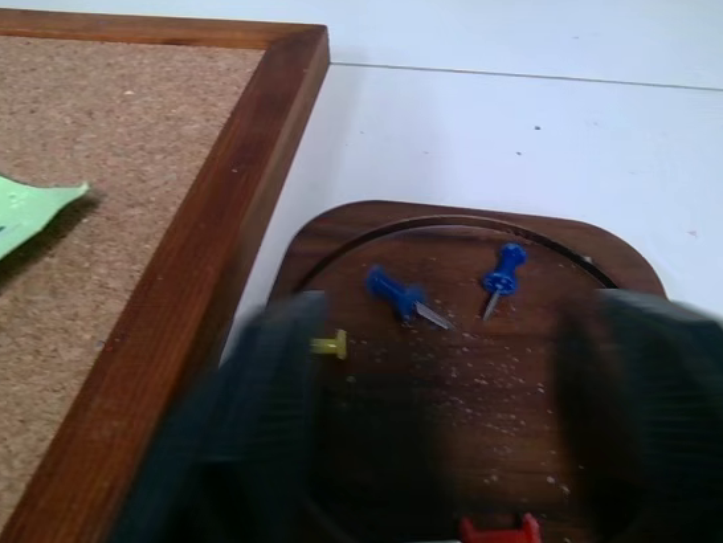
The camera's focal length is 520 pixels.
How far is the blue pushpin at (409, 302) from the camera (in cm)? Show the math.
Physical span ≈ 2.2 cm
Endpoints: (370, 269), (436, 325)
Span in pixels = √((436 − 370)² + (325 − 269)²) = 87 px
Depth = focal length × physical span ÷ span in pixels = 520 × 2.2 ÷ 87 = 13.1 cm
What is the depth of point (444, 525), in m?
0.10
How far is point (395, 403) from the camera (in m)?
0.11
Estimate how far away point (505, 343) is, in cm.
12.5
